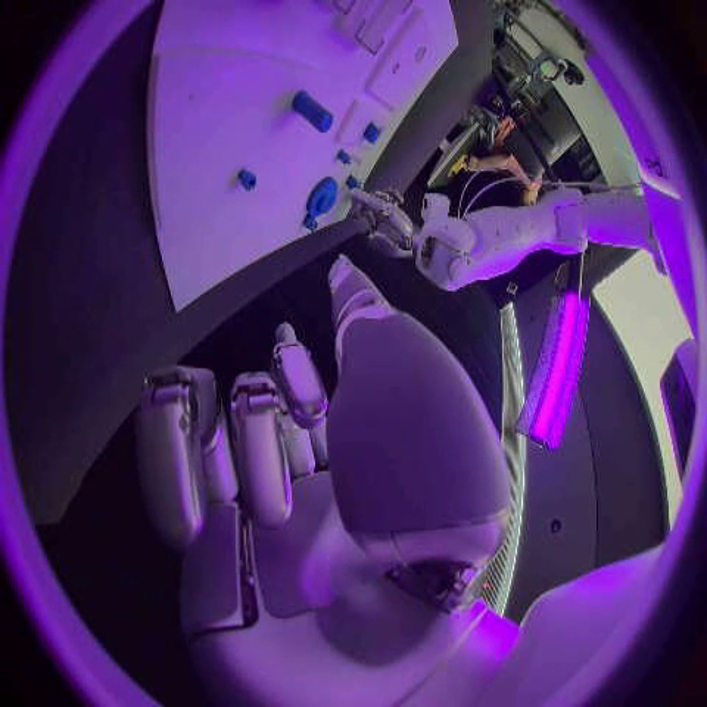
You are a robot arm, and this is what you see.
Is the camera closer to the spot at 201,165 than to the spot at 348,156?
Yes
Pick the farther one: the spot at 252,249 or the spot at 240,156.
The spot at 252,249
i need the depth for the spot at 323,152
20.4 cm
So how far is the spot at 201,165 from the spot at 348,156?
20.9 cm
